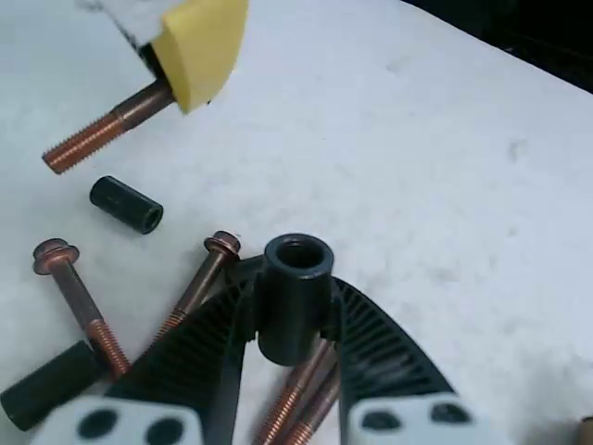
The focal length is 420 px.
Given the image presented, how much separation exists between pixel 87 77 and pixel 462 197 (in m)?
0.258

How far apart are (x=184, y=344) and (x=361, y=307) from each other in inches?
1.88

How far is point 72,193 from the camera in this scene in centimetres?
22.8

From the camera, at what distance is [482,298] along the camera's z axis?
237mm

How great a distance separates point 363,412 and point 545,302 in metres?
0.211

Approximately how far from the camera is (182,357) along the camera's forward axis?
95mm

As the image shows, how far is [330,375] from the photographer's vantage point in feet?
0.627

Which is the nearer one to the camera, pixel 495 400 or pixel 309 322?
pixel 309 322

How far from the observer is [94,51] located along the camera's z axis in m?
0.290

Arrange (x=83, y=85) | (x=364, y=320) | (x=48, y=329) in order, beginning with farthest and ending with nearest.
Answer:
(x=83, y=85)
(x=48, y=329)
(x=364, y=320)

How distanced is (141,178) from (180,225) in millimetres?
39

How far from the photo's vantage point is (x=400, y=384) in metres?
0.086

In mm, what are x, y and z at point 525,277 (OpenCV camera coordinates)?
(132, 33, 250)

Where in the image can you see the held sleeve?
(296, 263)

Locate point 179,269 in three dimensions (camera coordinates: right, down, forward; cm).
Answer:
(-6.4, 2.4, 21.6)

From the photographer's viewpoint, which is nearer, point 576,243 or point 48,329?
point 48,329

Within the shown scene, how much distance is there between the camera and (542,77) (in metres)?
0.365

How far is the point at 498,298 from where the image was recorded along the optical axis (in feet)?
0.782
